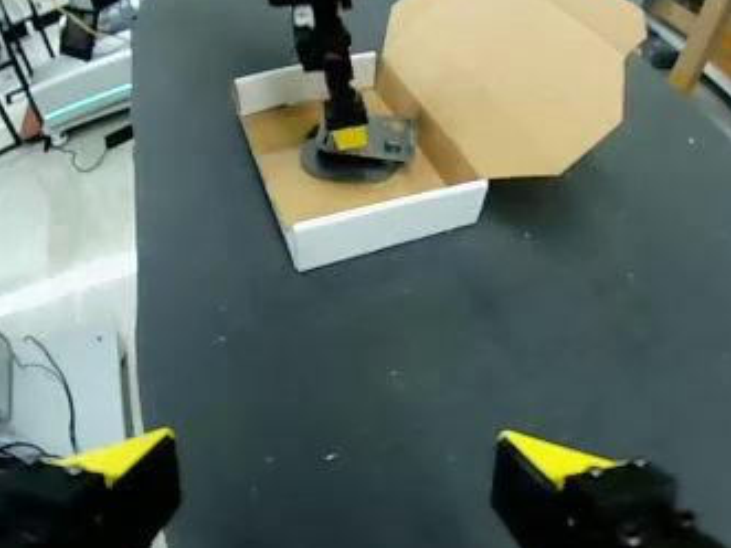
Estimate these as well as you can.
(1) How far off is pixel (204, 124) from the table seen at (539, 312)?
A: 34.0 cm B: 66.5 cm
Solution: A
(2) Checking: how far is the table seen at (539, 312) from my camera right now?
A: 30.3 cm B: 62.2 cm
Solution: A
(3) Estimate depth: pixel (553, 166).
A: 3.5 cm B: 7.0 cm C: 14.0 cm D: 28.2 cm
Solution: D
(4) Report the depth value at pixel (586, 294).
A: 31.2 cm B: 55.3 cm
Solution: A
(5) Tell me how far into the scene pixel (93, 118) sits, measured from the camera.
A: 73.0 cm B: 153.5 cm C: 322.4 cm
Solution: B
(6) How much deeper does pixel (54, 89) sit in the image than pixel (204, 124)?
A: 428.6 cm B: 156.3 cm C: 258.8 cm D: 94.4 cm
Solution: D
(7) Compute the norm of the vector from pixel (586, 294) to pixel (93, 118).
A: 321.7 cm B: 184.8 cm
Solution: B
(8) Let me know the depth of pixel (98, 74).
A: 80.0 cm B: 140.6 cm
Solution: B
